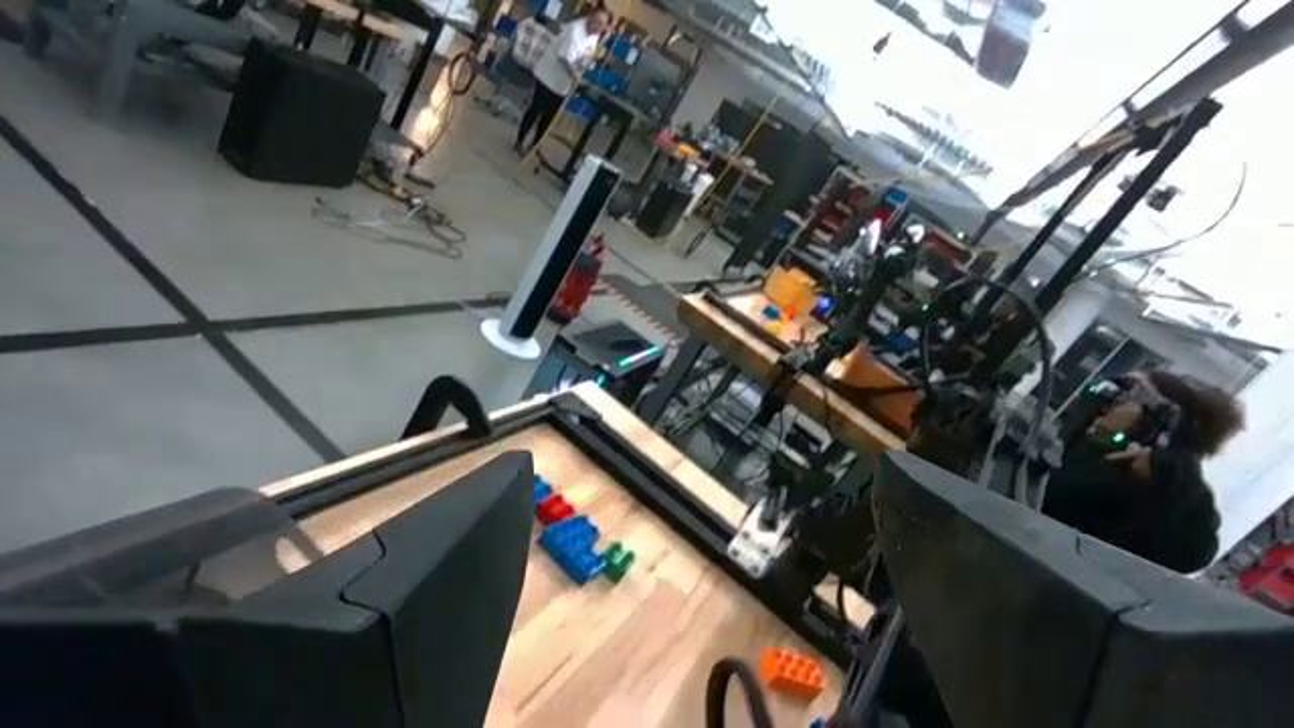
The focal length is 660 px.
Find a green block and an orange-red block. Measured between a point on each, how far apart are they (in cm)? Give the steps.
Green block: at (617, 555), depth ~ 66.6 cm
Orange-red block: at (789, 670), depth ~ 66.4 cm
Gap in the image plane ~ 21.1 cm
Depth gap = 66.6 - 66.4 = 0.2 cm
Straight-line distance = sqrt(gap in the image plane**2 + depth gap**2) = sqrt(21.1**2 + 0.2**2) = 21.1 cm
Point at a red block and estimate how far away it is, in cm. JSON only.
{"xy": [555, 508], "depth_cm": 68.1}
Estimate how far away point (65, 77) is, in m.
2.869
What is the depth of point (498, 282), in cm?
353.2
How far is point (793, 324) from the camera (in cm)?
223.7
